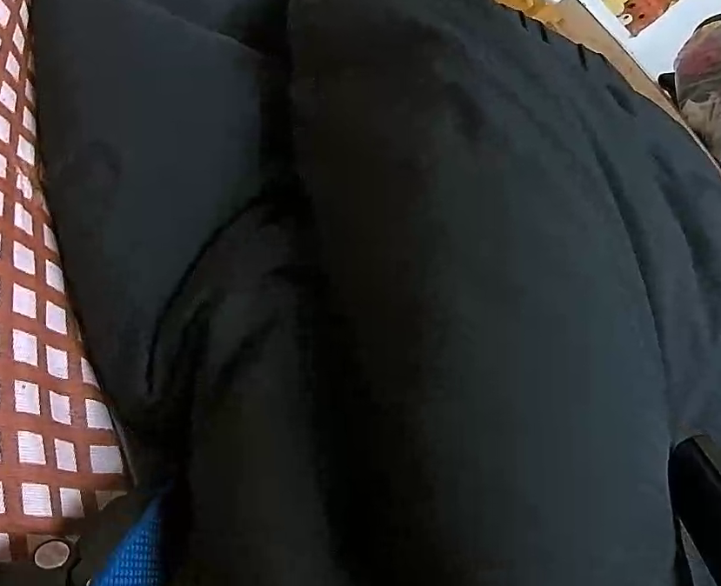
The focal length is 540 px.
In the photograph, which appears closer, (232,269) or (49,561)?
(49,561)

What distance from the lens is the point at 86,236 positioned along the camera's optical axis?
0.101 metres

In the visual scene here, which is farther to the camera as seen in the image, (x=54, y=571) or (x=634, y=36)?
(x=634, y=36)

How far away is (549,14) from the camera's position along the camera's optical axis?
3.034ft

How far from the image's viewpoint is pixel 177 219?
109mm

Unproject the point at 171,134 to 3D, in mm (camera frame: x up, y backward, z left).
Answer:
(34, -110, 42)

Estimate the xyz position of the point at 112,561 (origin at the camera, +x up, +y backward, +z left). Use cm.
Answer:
(-4.1, -7.1, 4.1)

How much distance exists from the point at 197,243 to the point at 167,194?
0.012 metres

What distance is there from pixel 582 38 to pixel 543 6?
4.04 inches

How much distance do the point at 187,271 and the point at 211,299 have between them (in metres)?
0.011

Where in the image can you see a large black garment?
(456, 248)

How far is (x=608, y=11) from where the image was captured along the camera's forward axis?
1049mm

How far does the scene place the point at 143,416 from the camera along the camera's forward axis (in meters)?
0.102

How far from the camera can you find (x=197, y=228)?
11.1 cm

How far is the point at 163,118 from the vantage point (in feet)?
0.359

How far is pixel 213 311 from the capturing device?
0.334 feet

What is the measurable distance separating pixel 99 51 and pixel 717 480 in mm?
157

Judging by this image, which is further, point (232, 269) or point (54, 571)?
point (232, 269)
